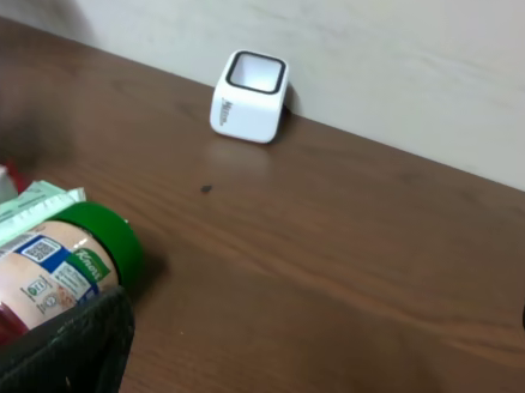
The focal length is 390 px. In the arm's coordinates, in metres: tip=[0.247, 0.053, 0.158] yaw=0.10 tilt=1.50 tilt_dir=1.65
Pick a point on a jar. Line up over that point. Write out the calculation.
Jar: pixel (76, 257)
Going straight down, the gripper lands: below the image
Gap right in the image ≈ -0.120 m
Gap up in the image ≈ 0.099 m
Image right, in the arm's axes = (cos(yaw), sin(yaw)) = (cos(0.10), sin(0.10)) = (0.995, 0.100)
Image up, in the arm's axes = (-sin(yaw), cos(yaw)) = (-0.100, 0.995)
Move = gap right × image right + gap up × image up = -0.120 × (0.995, 0.100) + 0.099 × (-0.100, 0.995) = (-0.129, 0.087) m
Goal = tip + move = (0.247, 0.053) + (-0.129, 0.087) = (0.118, 0.140) m
Length of the move = √((-0.129)² + 0.087²) = 0.156 m
Lined up already (within 0.02 m)? 0.156 ≥ 0.02, so no
